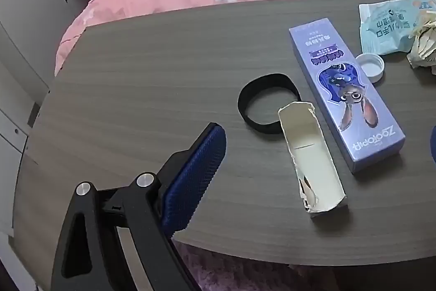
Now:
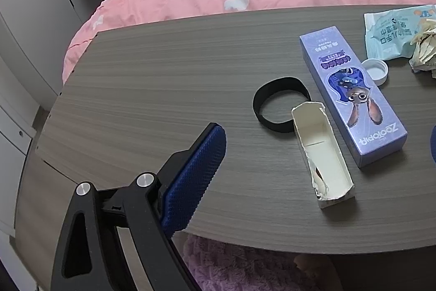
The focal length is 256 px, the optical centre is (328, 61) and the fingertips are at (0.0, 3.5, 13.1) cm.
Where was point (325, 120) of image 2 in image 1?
[314, 121]
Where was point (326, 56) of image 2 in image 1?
[317, 51]
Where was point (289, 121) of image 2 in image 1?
[276, 122]
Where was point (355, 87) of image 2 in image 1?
[348, 86]
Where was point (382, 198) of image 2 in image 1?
[377, 206]
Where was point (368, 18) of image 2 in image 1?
[363, 10]
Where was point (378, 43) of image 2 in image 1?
[374, 36]
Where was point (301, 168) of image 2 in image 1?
[290, 173]
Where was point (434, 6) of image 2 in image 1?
out of view
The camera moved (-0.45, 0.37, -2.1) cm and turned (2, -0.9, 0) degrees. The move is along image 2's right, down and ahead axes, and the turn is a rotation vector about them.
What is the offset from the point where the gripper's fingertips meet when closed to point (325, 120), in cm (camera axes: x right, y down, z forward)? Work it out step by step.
Match in image 1: (314, 121)
Lens distortion: too large to triangulate
Depth: about 20.0 cm
Right of the camera = (x - centre x) * depth / focal length = (325 - 328) * 20.0 / 256 = -0.2 cm
Down from the camera = (y - centre y) * depth / focal length = (120 - 61) * 20.0 / 256 = 4.6 cm
Offset = (right, down, depth) - fingertips = (-0.2, 4.6, 20.0) - (0.0, 3.5, 13.1) = (-0.2, 1.1, 6.9) cm
Between the fingers? no
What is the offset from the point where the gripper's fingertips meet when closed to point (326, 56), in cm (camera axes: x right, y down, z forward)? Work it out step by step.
Match in image 1: (317, 51)
Lens distortion: small
Without the rotation = (317, 51) rotated by (-2, 0.9, 0) degrees = (321, 60)
Parallax in x = 321 - 326 = -5 px, too small to triangulate
Depth: about 25.6 cm
Right of the camera = (x - centre x) * depth / focal length = (326 - 328) * 25.6 / 256 = -0.2 cm
Down from the camera = (y - centre y) * depth / focal length = (56 - 61) * 25.6 / 256 = -0.5 cm
Offset = (right, down, depth) - fingertips = (-0.2, -0.5, 25.6) - (0.0, 3.5, 13.1) = (-0.2, -4.0, 12.5) cm
Between the fingers? no
